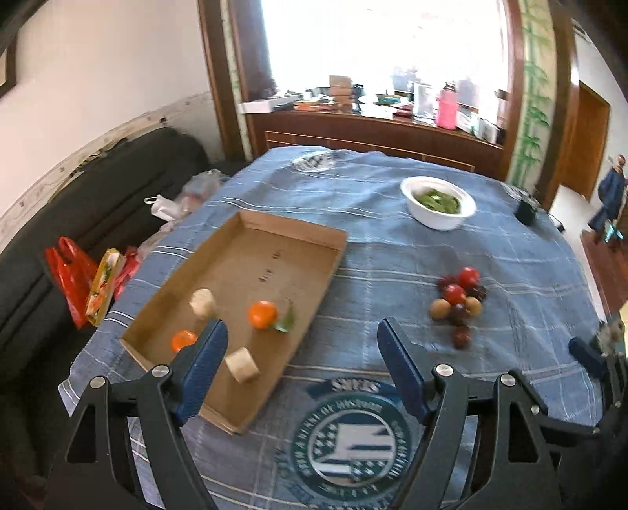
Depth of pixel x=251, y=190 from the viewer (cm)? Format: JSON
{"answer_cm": 50.7}
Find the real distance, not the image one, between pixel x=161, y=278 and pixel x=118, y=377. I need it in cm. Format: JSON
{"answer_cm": 17.5}
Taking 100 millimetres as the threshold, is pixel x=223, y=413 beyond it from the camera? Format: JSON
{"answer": true}
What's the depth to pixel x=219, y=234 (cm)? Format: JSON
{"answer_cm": 39.0}
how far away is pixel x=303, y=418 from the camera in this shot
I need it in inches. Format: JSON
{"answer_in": 8.1}
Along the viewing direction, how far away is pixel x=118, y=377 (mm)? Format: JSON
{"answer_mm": 222}
